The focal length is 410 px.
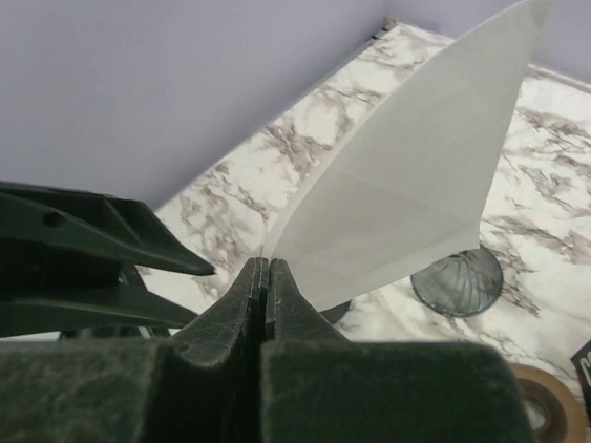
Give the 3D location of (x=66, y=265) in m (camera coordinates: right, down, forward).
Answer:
(-0.125, 0.024, 0.220)

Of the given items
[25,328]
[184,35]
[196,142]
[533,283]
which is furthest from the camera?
[196,142]

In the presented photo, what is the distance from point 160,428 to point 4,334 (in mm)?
208

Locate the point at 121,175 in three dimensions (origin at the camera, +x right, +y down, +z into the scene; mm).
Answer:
(-315, -83, 732)

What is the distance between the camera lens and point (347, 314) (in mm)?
546

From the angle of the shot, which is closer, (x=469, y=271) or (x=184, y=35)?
(x=469, y=271)

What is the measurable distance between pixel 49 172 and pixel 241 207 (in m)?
0.318

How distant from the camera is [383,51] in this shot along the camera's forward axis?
0.812 meters

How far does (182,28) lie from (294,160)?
0.282 metres

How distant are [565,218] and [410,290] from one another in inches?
8.41

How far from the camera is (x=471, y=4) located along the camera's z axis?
69.7cm

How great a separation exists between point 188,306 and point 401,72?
560 millimetres

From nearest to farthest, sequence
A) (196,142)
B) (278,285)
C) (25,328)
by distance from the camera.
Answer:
(278,285) < (25,328) < (196,142)

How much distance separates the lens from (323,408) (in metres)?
0.030

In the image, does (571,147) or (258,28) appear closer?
(571,147)

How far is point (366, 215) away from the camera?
0.164 meters

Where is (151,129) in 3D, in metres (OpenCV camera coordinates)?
(-0.254, -0.162, 0.718)

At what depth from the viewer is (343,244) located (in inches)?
6.48

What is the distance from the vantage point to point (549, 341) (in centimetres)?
45.8

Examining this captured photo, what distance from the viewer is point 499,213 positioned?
1.823 feet

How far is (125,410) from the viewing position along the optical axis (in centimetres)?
3.0

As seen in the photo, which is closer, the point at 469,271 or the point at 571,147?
the point at 469,271

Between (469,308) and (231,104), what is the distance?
54.7 cm
